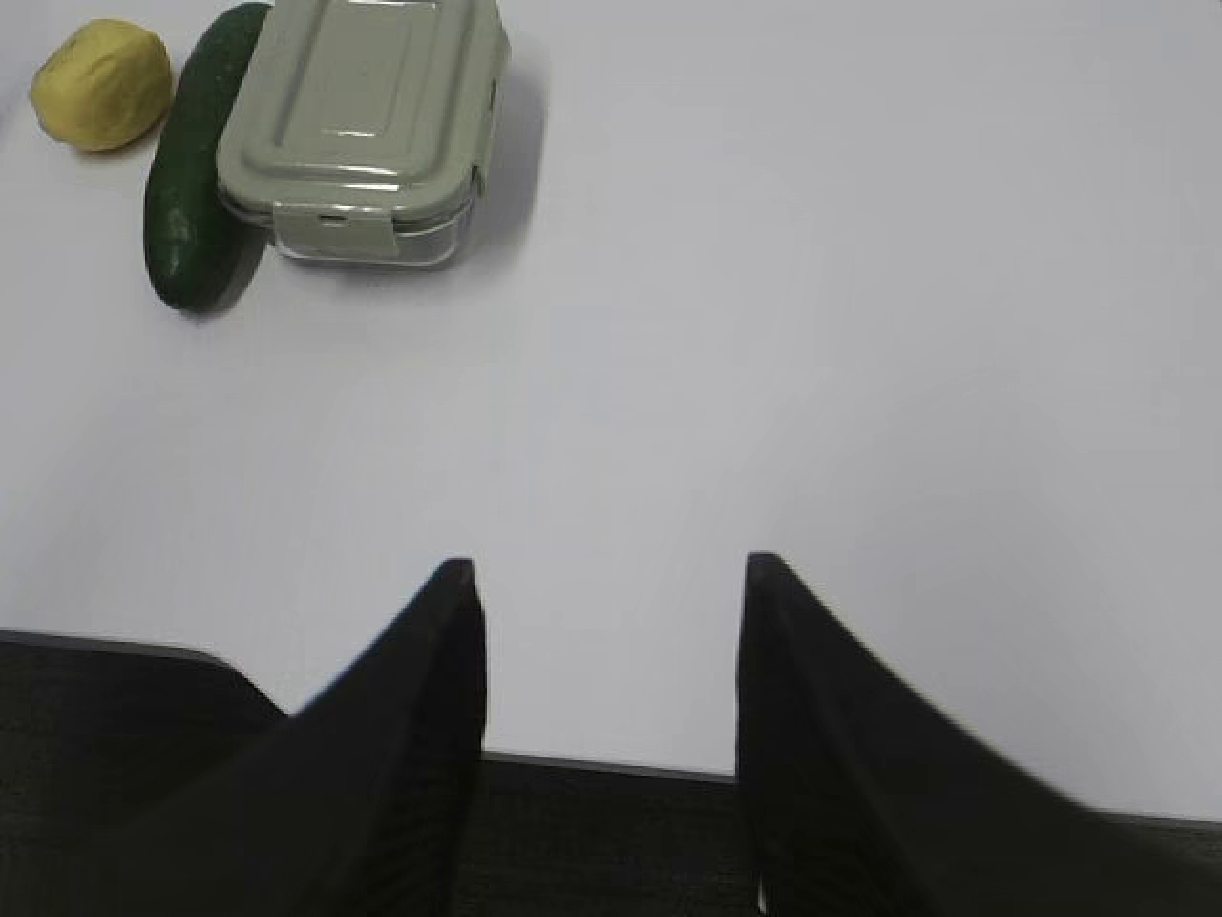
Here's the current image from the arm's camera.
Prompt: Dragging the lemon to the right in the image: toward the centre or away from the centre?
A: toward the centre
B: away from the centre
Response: A

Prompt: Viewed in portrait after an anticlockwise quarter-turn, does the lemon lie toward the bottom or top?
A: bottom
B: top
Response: A

